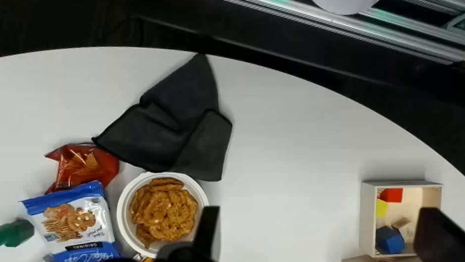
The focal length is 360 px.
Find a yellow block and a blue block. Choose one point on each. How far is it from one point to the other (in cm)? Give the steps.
Yellow block: pixel (380, 205), depth ≈ 70.3 cm
Blue block: pixel (389, 240), depth ≈ 68.0 cm
Difference across the image ≈ 6.6 cm
Depth difference = 70.3 − 68.0 = 2.3 cm
Distance = √(difference across the image² + depth difference²) = √(6.6² + 2.3²) = 7.0 cm
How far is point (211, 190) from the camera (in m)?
0.684
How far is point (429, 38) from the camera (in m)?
0.586
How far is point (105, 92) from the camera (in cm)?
64.9
